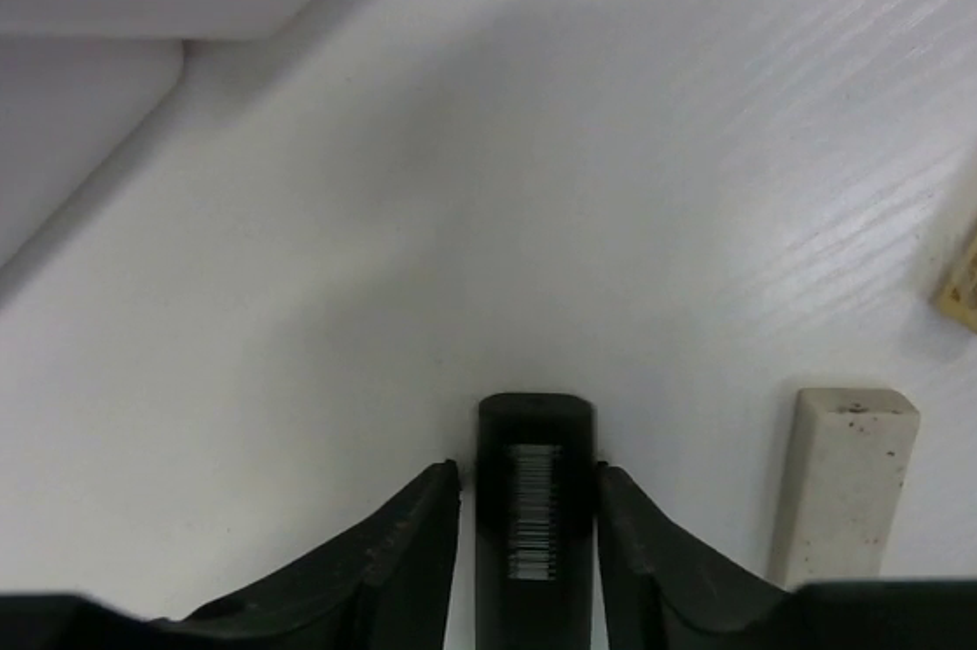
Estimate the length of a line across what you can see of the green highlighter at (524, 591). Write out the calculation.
Actual size ≈ 2.5 cm
Edge pixels: (476, 591), (591, 591)
Size in pixels = 591 − 476 = 115 px
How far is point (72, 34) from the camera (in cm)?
7.1
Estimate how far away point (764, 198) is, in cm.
12.4
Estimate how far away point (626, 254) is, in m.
0.129
